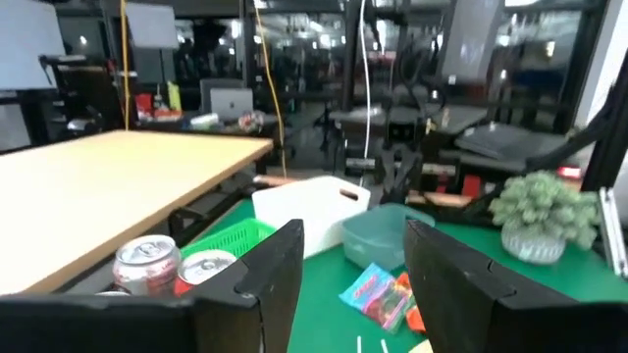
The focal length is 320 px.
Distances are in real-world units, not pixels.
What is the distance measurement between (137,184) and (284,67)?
2955 millimetres

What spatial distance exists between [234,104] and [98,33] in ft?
7.59

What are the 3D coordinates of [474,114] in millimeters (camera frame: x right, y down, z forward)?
(623, -259, 1251)

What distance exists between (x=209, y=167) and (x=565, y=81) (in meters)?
3.49

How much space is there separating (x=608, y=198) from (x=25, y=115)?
4709mm

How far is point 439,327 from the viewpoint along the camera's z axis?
0.08 meters

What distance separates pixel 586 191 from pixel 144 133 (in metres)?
1.49

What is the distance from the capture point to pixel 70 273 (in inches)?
18.42

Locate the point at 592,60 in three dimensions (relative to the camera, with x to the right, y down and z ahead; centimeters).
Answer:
(230.9, -100.2, 263.8)

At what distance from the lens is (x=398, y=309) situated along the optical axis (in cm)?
40.4

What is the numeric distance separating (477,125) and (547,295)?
4.140ft

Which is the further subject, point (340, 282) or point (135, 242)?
point (340, 282)

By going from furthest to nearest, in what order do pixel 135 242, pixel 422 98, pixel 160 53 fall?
pixel 160 53 > pixel 422 98 > pixel 135 242

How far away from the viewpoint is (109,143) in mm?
1180

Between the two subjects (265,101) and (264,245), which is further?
(265,101)

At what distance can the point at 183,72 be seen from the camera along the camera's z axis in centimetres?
356.6

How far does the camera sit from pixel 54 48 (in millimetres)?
3503

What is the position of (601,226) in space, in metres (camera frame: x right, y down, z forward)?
(0.507, 0.084, 0.559)

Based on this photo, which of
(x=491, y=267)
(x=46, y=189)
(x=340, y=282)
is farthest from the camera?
(x=46, y=189)

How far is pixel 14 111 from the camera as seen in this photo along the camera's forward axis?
333.3cm

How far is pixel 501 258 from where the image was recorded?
54.4 centimetres

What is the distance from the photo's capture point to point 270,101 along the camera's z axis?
139.73 inches

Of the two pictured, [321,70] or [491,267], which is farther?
[321,70]
